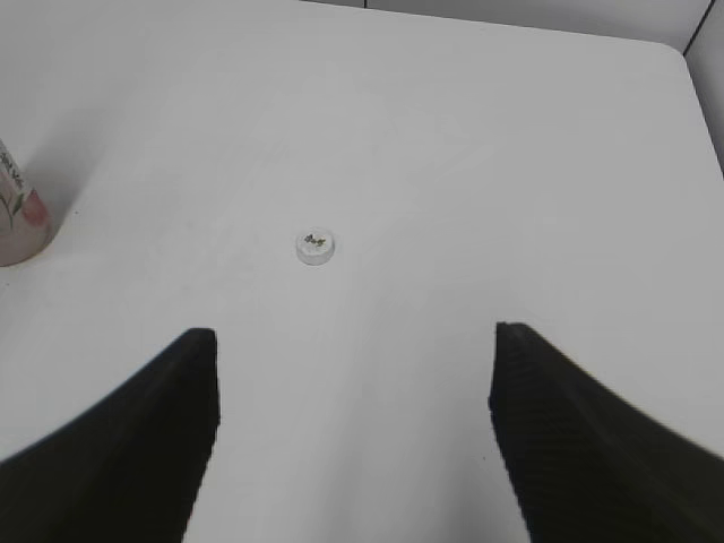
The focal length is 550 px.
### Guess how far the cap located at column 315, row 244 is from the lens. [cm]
The camera is 42.8 centimetres from the cap located at column 315, row 244.

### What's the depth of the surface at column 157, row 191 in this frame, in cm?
Estimated at 47.1 centimetres.

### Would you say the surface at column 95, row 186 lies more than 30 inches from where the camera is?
no

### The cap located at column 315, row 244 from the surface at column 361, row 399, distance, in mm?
Looks like 126 millimetres.

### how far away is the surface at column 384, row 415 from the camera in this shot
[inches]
14.2 inches from the camera.

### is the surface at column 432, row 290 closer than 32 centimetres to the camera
no

